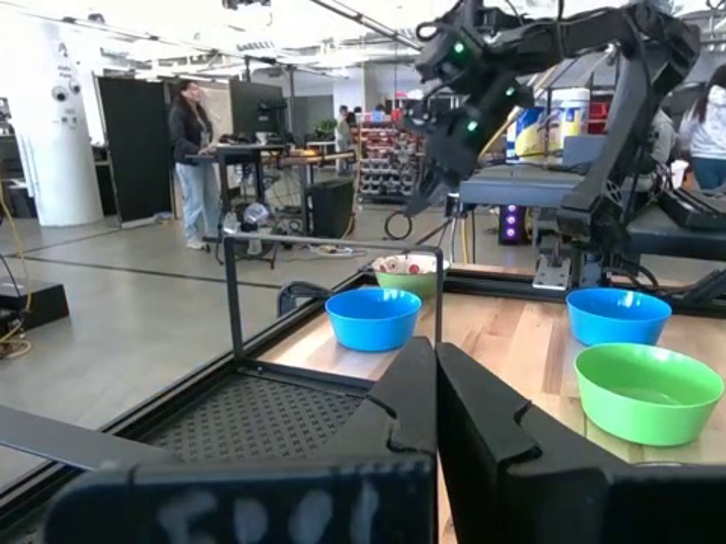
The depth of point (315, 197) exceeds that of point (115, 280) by 59cm.
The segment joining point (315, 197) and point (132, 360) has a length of 203cm.
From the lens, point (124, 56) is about 451cm away.
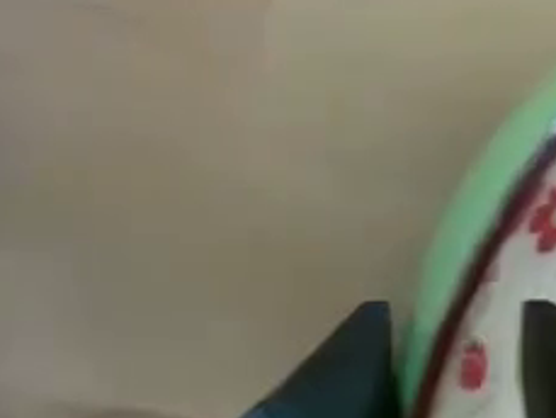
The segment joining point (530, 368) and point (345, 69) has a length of 5cm.
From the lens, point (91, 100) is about 11cm away.
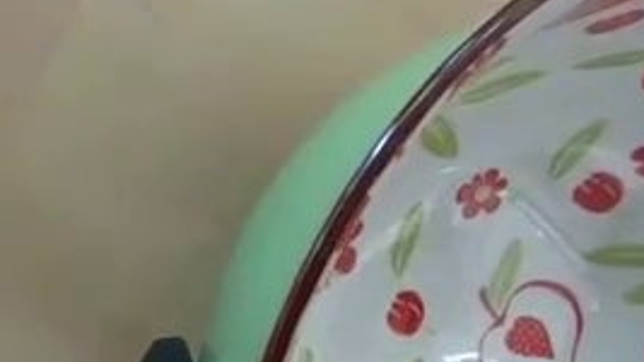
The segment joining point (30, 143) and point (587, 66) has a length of 8cm.
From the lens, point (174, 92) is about 12cm away.
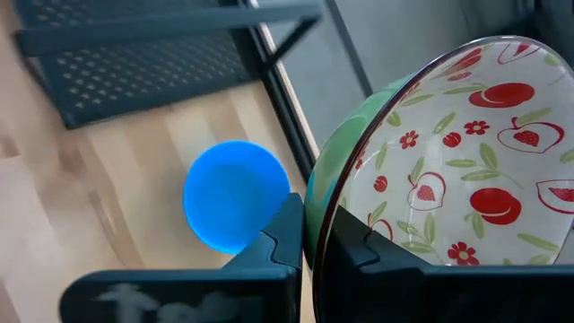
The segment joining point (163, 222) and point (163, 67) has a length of 18cm.
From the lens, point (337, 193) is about 8cm away.
